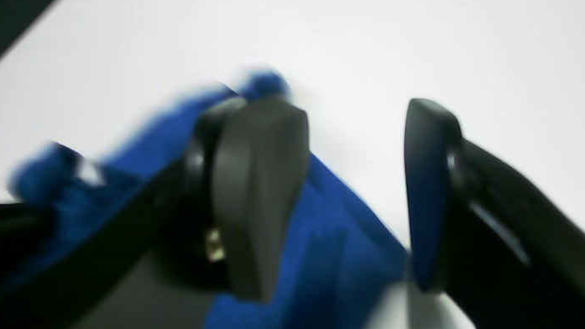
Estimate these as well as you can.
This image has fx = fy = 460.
the spot at pixel (67, 286) observed depth:
6.8 centimetres.
the spot at pixel (326, 102) distance to camera:
31.1 centimetres.
the spot at pixel (258, 90)–the spot at pixel (326, 102) distance:
4.9 centimetres.
